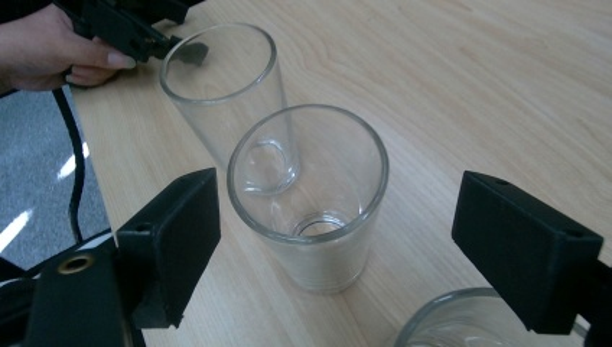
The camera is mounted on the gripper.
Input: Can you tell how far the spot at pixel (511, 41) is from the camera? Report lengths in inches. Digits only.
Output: 11.9
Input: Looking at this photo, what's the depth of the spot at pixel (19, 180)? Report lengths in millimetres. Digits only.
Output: 1092
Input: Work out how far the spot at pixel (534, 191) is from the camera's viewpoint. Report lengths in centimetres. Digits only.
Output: 22.1
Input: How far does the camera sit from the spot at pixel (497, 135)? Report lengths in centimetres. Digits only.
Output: 24.9
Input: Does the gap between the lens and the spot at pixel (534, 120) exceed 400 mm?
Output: no
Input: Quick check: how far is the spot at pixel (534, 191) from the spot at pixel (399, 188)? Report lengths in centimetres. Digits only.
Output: 9.4
